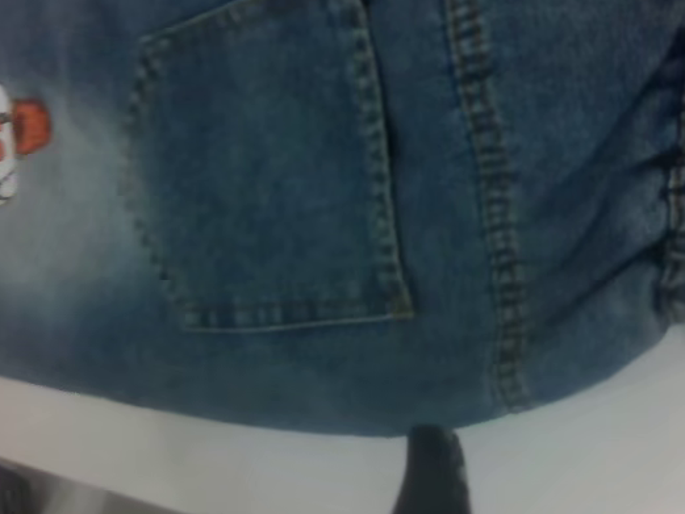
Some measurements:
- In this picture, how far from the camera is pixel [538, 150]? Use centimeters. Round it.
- ~23 centimeters
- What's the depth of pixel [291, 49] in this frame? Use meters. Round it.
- ~0.28 meters
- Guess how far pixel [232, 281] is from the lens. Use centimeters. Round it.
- ~31 centimeters
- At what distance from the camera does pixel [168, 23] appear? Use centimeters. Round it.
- ~31 centimeters
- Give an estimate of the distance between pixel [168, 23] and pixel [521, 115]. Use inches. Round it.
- ~6 inches
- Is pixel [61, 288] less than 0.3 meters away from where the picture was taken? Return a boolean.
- False
